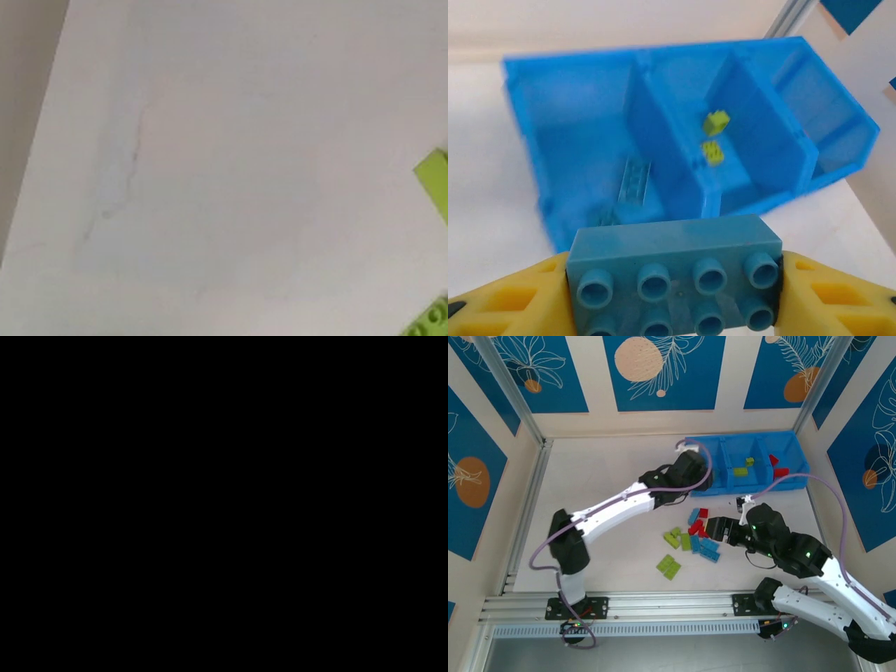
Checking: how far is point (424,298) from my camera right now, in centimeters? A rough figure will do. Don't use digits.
Thirty-seven centimetres.

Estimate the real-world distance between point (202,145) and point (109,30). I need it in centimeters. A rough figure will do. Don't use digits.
Twenty-two centimetres.

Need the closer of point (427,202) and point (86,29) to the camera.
Point (427,202).

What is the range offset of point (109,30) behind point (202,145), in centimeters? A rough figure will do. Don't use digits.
Sixteen centimetres.

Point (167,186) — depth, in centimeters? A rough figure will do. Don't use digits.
Fifty-eight centimetres.

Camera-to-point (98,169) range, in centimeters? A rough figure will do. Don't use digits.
Sixty-six centimetres.

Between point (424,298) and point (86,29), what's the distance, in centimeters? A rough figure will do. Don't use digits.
Fifty centimetres.

